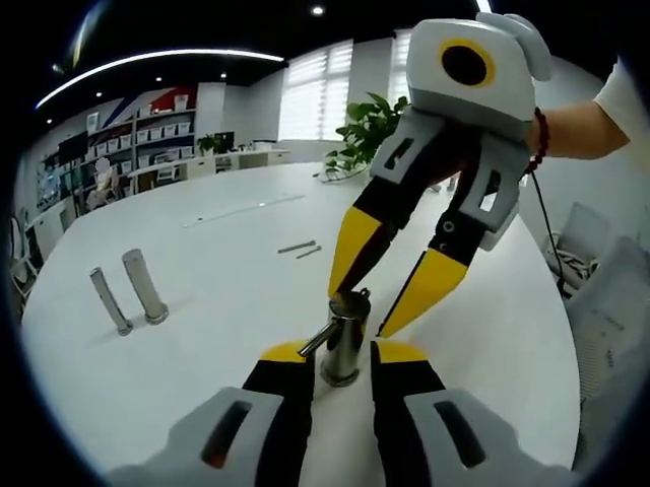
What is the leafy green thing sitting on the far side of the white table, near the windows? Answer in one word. Plant
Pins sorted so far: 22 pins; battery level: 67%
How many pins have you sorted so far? I have sorted 22 pins so far.
How far is it from the surface at x=474, y=188 over to the surface at x=198, y=218 in centimetres? 41.5 cm
Tell me if the spot located at x=345, y=336 is farther away than the surface at x=198, y=218. Reply YES or NO. NO
Measure the surface at x=228, y=225 to the spot located at x=345, y=336, straight line. [centimetres] 30.1 cm
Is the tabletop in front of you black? No, it's white.
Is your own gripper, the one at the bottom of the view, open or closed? It is partly open, with a gap between its yellow-tipped fingers.
